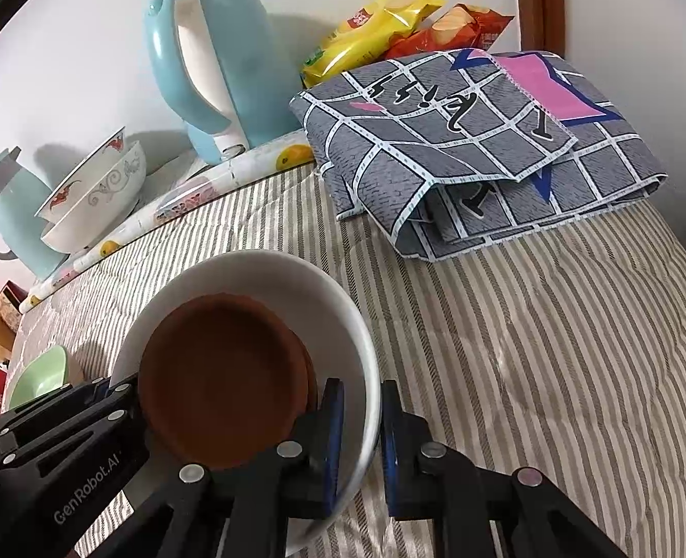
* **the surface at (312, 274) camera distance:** 5 inches
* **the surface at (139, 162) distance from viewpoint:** 13 inches
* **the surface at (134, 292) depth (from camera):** 10 inches
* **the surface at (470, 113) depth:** 8 inches
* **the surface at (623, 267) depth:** 6 inches
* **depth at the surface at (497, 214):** 7 inches
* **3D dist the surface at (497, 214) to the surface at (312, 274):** 5 inches
